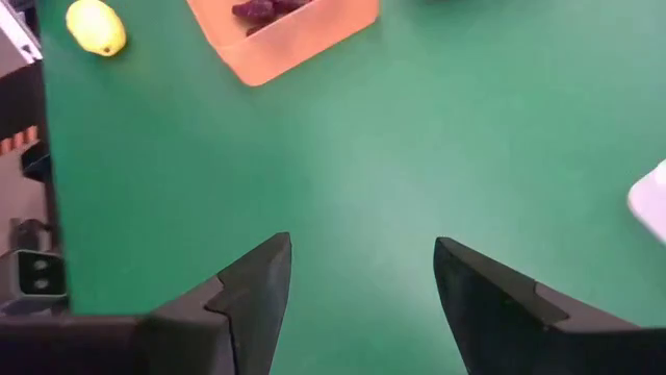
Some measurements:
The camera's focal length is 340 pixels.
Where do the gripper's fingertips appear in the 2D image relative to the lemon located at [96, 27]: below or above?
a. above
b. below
b
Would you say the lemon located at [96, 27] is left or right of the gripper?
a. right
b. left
b
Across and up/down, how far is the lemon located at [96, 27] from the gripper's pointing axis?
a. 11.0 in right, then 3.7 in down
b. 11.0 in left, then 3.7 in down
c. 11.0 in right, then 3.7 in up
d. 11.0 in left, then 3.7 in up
d
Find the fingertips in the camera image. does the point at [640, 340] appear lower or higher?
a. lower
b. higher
a
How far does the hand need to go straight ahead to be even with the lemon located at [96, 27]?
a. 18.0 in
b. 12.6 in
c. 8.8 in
b
